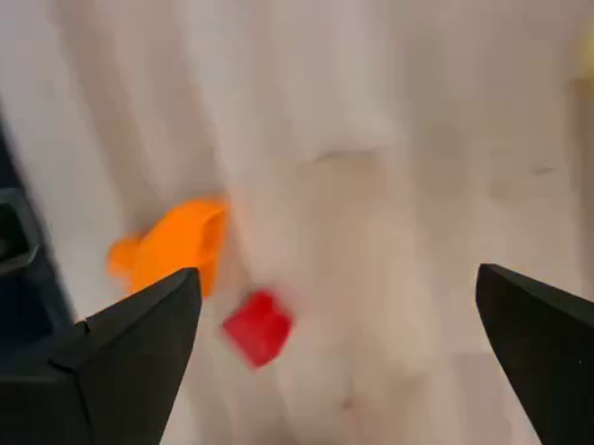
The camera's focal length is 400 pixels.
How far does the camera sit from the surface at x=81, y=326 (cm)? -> 7.4 cm
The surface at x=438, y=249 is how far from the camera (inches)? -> 8.4 in
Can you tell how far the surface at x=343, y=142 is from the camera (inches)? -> 8.4 in
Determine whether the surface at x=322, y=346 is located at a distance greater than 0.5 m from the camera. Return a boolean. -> false
